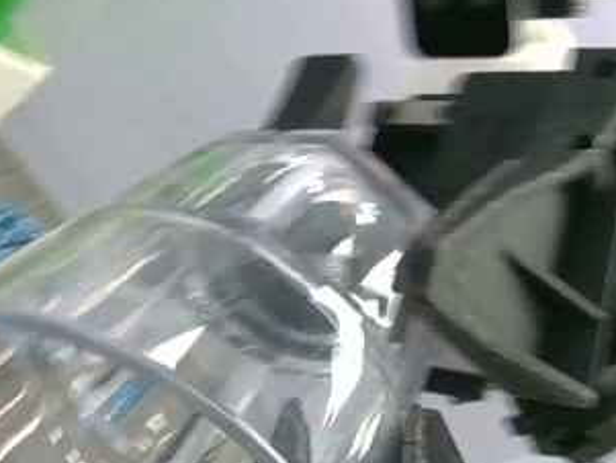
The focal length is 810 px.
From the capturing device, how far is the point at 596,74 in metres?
0.221

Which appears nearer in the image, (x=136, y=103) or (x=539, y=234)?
(x=539, y=234)

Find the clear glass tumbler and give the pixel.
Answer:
[129,345]

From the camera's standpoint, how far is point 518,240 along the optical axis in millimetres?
185

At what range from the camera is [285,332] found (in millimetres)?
129

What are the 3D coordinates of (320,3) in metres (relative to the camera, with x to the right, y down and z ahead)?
(0.012, -0.195, 0.717)

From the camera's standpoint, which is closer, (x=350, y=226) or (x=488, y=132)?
(x=350, y=226)

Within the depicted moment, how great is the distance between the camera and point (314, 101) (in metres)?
0.262

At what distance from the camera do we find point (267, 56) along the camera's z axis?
2.415 ft

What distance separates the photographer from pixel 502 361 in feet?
0.574

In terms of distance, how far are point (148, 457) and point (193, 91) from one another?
615 mm

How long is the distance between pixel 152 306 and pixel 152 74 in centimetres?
66.7

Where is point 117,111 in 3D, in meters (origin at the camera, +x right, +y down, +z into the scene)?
(-0.174, -0.109, 0.776)

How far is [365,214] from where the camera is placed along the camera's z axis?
0.163 meters

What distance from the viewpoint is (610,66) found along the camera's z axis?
220 mm

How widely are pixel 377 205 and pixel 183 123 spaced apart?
0.620 m

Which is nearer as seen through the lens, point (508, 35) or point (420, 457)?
point (420, 457)

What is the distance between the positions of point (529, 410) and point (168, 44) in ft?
1.727
